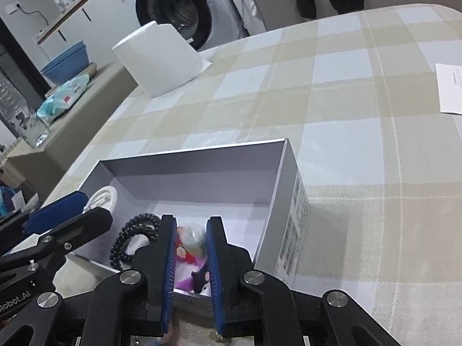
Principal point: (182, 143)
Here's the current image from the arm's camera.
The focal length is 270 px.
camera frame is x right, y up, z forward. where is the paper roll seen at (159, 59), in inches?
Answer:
-2.2, 6.5, 17.9
